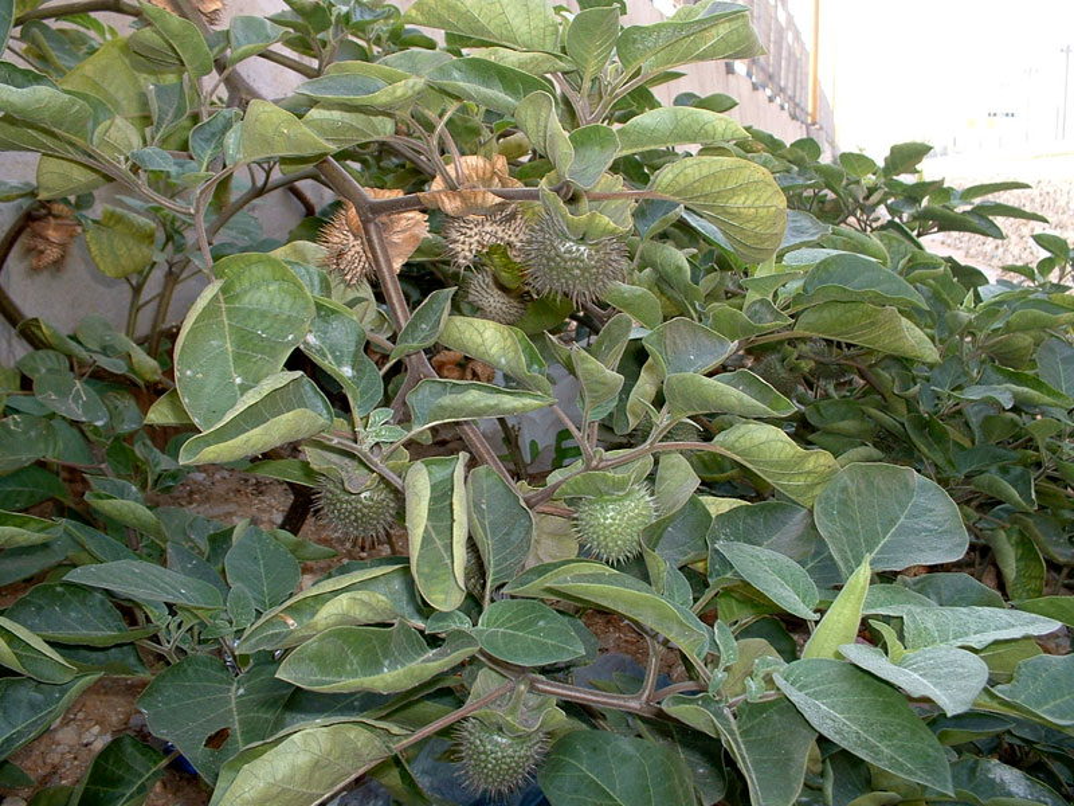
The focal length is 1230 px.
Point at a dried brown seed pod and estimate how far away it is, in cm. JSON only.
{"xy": [355, 245], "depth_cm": 61.7}
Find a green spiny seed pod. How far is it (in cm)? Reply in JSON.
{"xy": [571, 262], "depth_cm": 57.5}
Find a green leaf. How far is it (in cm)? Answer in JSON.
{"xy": [616, 599], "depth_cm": 46.8}
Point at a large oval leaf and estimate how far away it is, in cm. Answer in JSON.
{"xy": [373, 660], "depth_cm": 48.3}
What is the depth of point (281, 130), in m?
0.497
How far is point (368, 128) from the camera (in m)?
0.551
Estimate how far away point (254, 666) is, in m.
0.583
